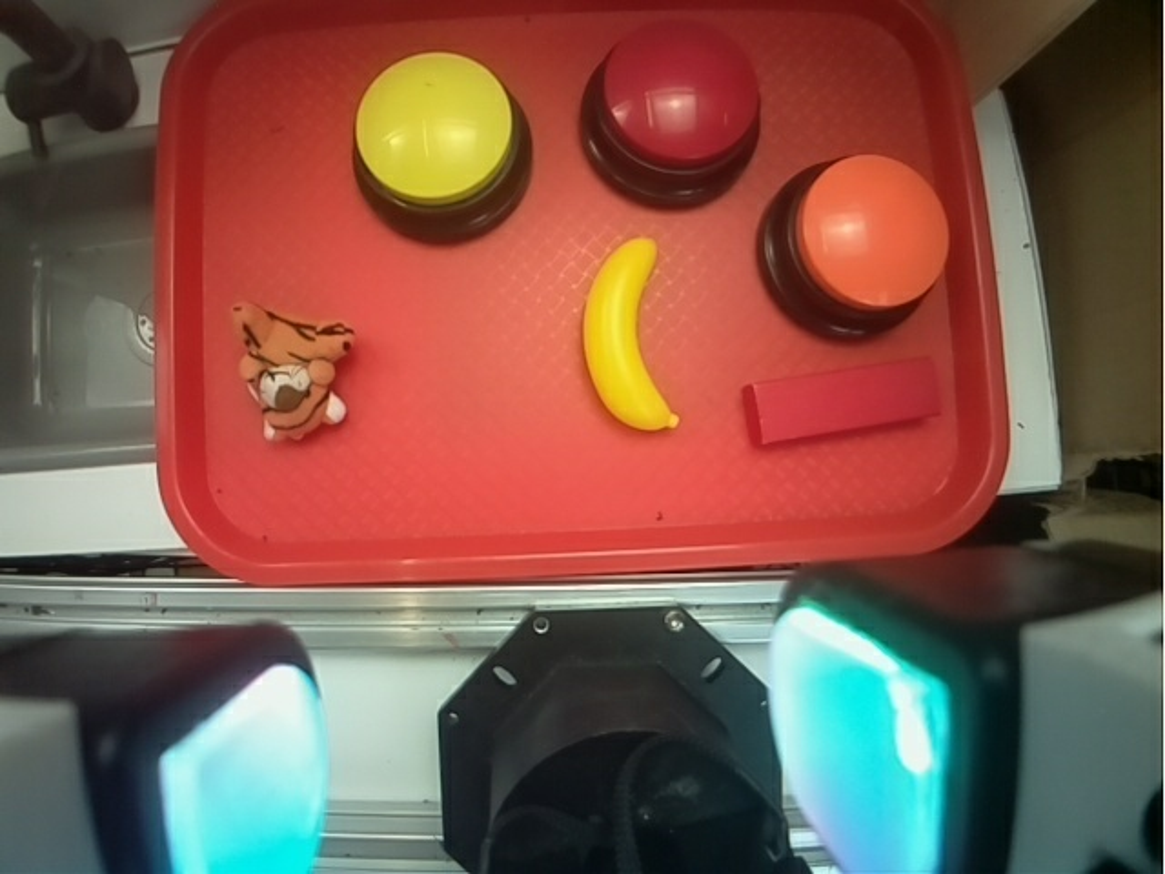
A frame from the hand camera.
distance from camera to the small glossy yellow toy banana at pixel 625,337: 0.29 meters
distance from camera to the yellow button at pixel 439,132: 0.26 meters
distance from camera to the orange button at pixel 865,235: 0.27 meters
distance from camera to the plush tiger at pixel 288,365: 0.28 meters
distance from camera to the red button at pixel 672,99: 0.27 meters
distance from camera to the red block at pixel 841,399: 0.29 meters
